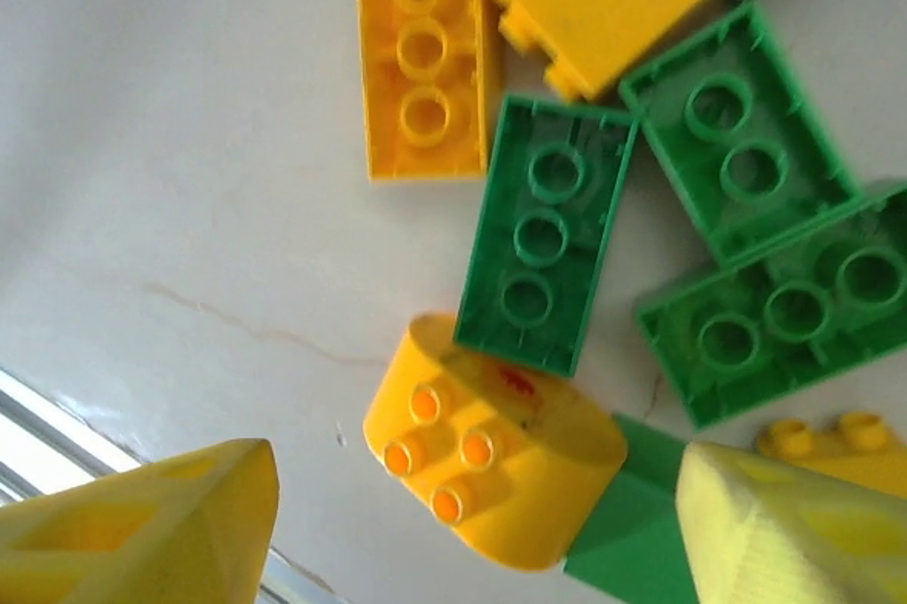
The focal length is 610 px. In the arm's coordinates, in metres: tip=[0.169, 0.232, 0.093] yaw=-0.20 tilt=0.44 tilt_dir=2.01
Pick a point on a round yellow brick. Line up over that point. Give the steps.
Round yellow brick: at (489, 437)
Where the gripper would land: (539, 366)
Error right in the picture ≈ -0.007 m
Error up in the picture ≈ -0.010 m
Picture right, in the arm's axes = (cos(yaw), sin(yaw)) = (cos(-0.20), sin(-0.20)) = (0.980, -0.199)
Picture up, in the arm's axes = (-sin(yaw), cos(yaw)) = (0.199, 0.980)
Move = error right * picture right + error up * picture up = -0.007 * (0.980, -0.199) + (-0.010) * (0.199, 0.980) = (-0.009, -0.008) m
Target = tip + move = (0.169, 0.232) + (-0.009, -0.008) = (0.160, 0.224) m
Distance to move = sqrt((-0.009)^2 + (-0.008)^2) = 0.012 m
Lined up before moving (within 0.02 m)? 0.012 < 0.02, so yes
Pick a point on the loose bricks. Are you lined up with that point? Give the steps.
Loose bricks: at (543, 238)
Where the gripper would land: (539, 366)
Error right in the picture ≈ 0.000 m
Error up in the picture ≈ 0.031 m
Picture right, in the arm's axes = (cos(yaw), sin(yaw)) = (cos(-0.20), sin(-0.20)) = (0.980, -0.199)
Picture up, in the arm's axes = (-sin(yaw), cos(yaw)) = (0.199, 0.980)
Move = error right * picture right + error up * picture up = 0.000 * (0.980, -0.199) + 0.031 * (0.199, 0.980) = (0.006, 0.030) m
Target = tip + move = (0.169, 0.232) + (0.006, 0.030) = (0.175, 0.262) m
Distance to move = sqrt(0.006^2 + 0.030^2) = 0.031 m
Lined up (within 0.02 m)? 0.031 >= 0.02, so no
